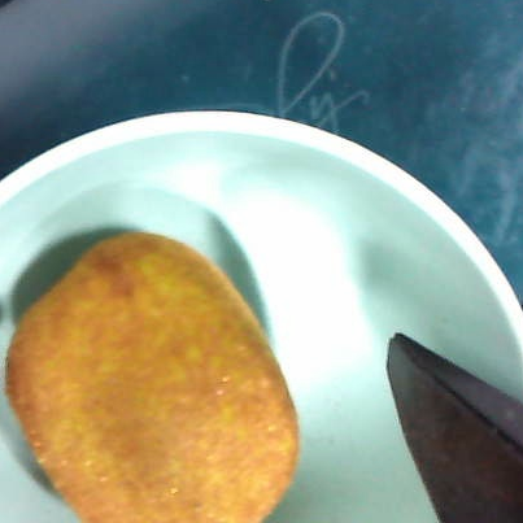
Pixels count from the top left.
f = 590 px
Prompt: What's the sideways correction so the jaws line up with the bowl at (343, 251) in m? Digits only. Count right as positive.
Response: +0.035

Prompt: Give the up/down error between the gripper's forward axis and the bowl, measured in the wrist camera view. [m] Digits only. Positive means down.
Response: -0.011

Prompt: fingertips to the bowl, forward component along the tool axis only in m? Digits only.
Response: 0.027

